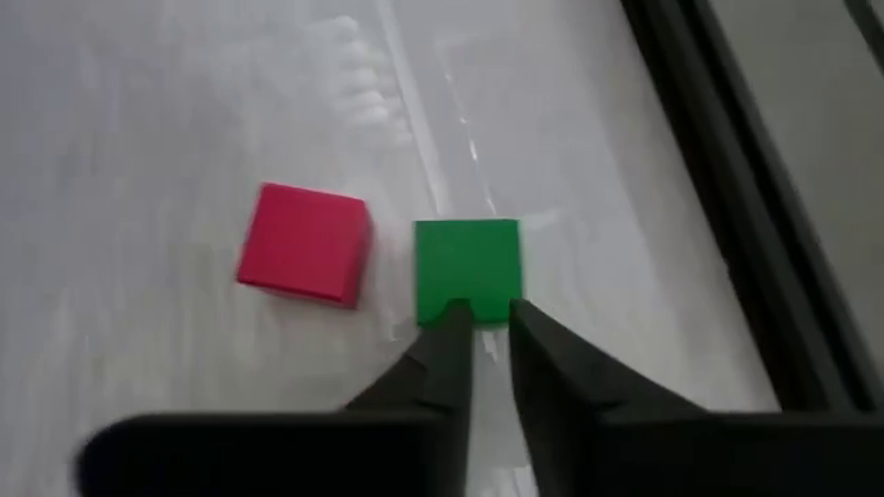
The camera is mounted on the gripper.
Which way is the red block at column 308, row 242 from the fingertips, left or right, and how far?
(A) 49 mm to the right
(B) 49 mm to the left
(B)
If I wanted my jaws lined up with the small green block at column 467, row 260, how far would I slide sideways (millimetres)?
3 mm to the left
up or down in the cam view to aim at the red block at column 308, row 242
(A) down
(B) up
(B)
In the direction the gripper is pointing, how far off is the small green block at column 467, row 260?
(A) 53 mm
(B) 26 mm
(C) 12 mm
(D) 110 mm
(B)
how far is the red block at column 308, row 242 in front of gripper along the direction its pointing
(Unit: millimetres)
26 mm
